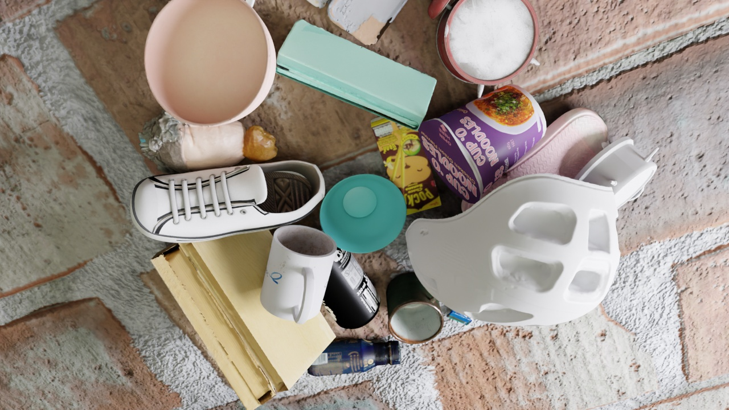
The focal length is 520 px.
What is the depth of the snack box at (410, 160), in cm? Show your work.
Opposite edges: (381, 117), (414, 213)
Actual size across the view ≈ 14.0 cm
Size in pixels = √((414 − 381)² + (213 − 117)²) = 102 px
Distance = focal length × actual size ÷ size in pixels = 520 × 14.0 ÷ 102 = 71.4 cm
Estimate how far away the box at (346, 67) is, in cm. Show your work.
Opposite edges: (283, 43), (428, 107)
Actual size across the view ≈ 19.6 cm
Size in pixels = √((428 − 283)² + (107 − 43)²) = 158 px
Distance = focal length × actual size ÷ size in pixels = 520 × 19.6 ÷ 158 = 64.5 cm
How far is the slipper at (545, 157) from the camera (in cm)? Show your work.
Opposite edges: (568, 111), (490, 190)
Actual size across the view ≈ 15.4 cm
Size in pixels = √((568 − 490)² + (190 − 111)²) = 111 px
Distance = focal length × actual size ÷ size in pixels = 520 × 15.4 ÷ 111 = 72.1 cm
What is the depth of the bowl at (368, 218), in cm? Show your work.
Opposite edges: (319, 213), (406, 213)
Actual size across the view ≈ 12.4 cm
Size in pixels = 406 − 319 = 87 px
Distance = focal length × actual size ÷ size in pixels = 520 × 12.4 ÷ 87 = 74.1 cm
